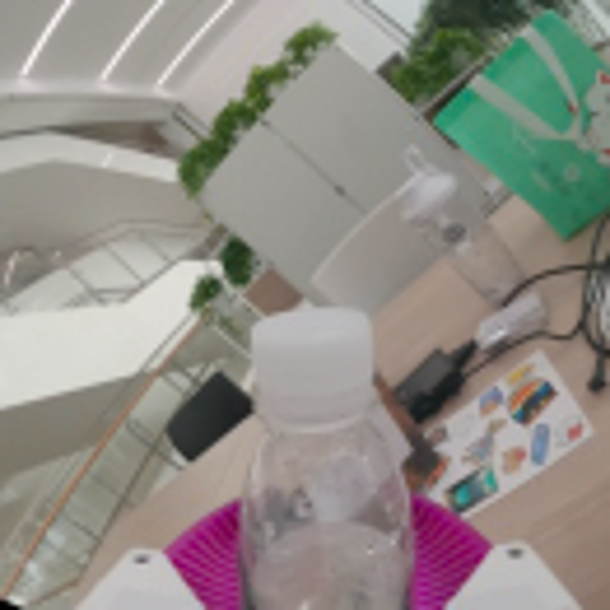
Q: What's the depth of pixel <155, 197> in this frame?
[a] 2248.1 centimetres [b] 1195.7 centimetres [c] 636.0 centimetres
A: c
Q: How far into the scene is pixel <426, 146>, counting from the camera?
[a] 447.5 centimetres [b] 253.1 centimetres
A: b
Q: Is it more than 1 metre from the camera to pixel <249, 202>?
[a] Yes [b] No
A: a
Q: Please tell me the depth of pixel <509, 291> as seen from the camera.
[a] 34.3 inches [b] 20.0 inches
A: b
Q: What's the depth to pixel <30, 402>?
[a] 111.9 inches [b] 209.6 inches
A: a
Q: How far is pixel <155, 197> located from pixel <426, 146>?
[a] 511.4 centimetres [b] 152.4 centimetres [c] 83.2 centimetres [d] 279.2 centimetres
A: a
